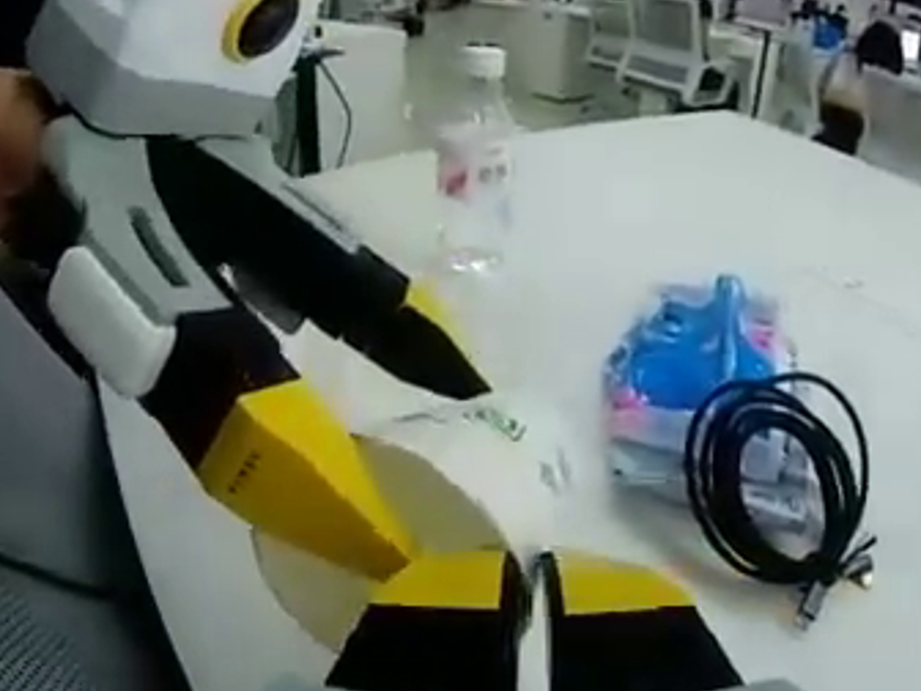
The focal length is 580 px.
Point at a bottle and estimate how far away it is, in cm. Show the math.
Position in the image: (475, 130)
Opposite edges: (437, 157), (511, 157)
Size in pixels = 511 - 437 = 74 px
True size ≈ 5.6 cm
Depth = focal length × true size / size in pixels = 580 × 5.6 / 74 = 43.9 cm
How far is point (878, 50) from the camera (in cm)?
195.6
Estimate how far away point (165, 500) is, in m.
0.244
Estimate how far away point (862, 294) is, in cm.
50.0
